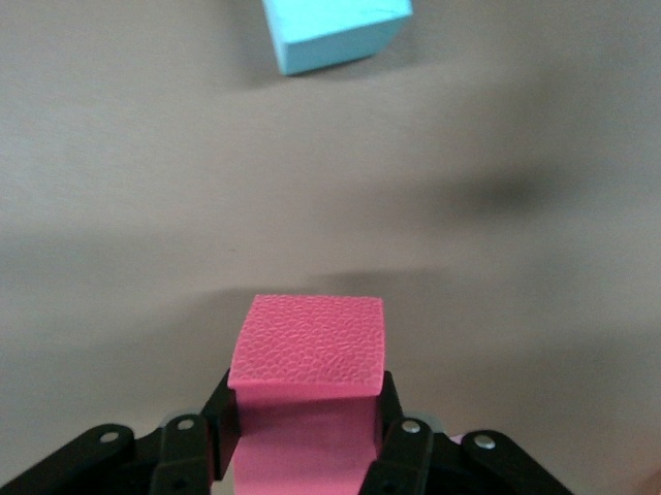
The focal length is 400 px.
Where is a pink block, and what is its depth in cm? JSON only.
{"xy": [308, 361], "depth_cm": 15.1}
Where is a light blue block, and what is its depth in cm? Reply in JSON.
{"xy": [315, 33], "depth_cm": 16.9}
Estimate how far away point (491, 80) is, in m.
0.246
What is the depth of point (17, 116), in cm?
21.6
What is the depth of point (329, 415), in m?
0.143
